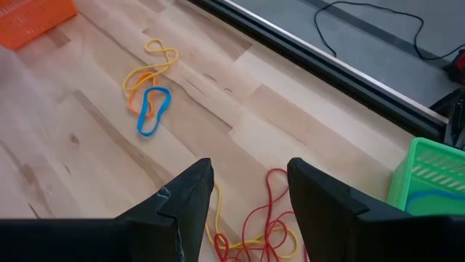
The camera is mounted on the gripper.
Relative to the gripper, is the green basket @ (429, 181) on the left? no
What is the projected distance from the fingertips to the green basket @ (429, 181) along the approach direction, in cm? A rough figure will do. 11 centimeters
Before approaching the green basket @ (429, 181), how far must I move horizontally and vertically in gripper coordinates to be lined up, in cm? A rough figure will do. right: 19 centimeters, down: 8 centimeters
